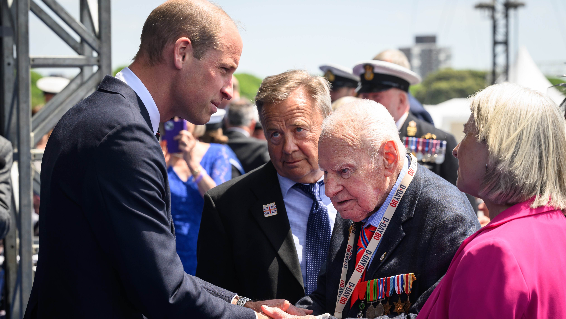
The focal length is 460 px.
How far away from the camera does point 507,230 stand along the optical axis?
1544 millimetres

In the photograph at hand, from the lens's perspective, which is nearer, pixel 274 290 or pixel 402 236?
pixel 402 236

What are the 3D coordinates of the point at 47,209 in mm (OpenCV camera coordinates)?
(-854, 180, 1674)

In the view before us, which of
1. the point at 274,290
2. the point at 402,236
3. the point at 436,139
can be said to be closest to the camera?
the point at 402,236

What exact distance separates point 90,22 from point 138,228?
3075mm

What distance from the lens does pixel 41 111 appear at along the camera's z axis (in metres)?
3.92

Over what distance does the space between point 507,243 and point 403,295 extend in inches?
22.5

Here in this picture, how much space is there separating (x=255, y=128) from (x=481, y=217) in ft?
13.9

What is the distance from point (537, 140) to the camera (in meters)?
1.62

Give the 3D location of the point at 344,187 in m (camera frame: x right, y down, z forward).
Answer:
(0.28, 0.13, 2.12)

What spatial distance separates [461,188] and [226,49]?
3.65ft

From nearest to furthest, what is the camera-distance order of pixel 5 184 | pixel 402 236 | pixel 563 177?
pixel 563 177, pixel 402 236, pixel 5 184

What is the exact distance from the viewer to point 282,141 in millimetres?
2697

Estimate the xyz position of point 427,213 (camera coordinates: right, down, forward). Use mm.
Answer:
(613, 228, 1964)

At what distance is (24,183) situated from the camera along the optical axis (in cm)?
380

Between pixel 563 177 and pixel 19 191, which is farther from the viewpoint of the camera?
pixel 19 191

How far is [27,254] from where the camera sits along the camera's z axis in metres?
3.81

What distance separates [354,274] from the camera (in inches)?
80.6

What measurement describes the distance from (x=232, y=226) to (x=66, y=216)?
1.11 metres

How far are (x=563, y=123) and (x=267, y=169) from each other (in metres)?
1.62

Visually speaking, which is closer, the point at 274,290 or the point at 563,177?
the point at 563,177

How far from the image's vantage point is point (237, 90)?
28.4ft

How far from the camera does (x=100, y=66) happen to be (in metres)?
3.99
